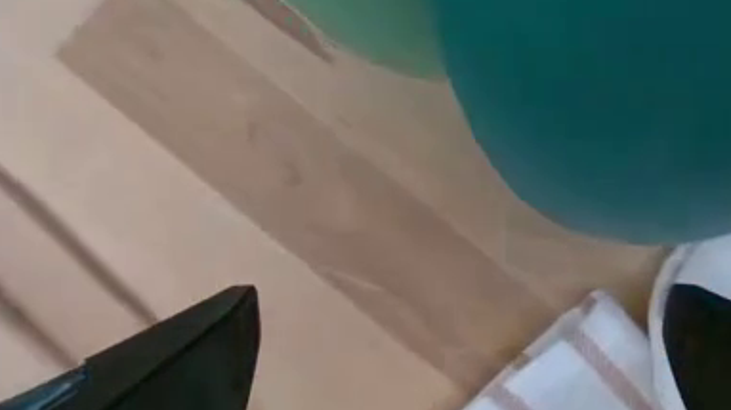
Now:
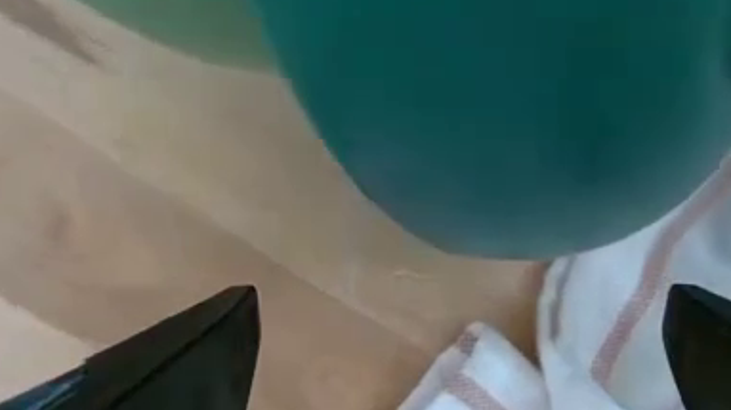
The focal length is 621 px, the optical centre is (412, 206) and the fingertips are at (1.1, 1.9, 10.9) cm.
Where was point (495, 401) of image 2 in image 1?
[604, 355]
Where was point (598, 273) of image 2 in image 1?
[713, 266]
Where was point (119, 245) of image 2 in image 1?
[334, 197]
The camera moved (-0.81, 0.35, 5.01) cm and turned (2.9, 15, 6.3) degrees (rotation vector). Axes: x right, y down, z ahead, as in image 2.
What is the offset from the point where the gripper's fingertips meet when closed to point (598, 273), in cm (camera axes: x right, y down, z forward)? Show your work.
In image 1: (713, 266)
Lens distortion: small
Without the rotation = (713, 266) rotated by (-2.9, -15, -6.3) degrees = (538, 269)
Disparity in x = 538 - 598 = -60 px
Pixels from centre = 538 - 412 = 126 px
Depth = (focal length * move right - pixels from centre * move ahead) / disparity = (621 * (-0.81) - 126 * 5.01) / (-60) = (-503.01 - 631.26) / (-60) = -1134.27 / (-60) = 18.9 cm
Right of the camera = (x - centre x) * depth / focal length = (598 - 412) * 18.9 / 621 = 5.7 cm
Down from the camera = (y - centre y) * depth / focal length = (273 - 206) * 18.9 / 621 = 2.0 cm
Offset = (right, down, depth) - fingertips = (5.7, 2.0, 18.9) - (1.1, 1.9, 10.9) = (4.6, 0.1, 8.0) cm
Is that point where the fingertips would close? no
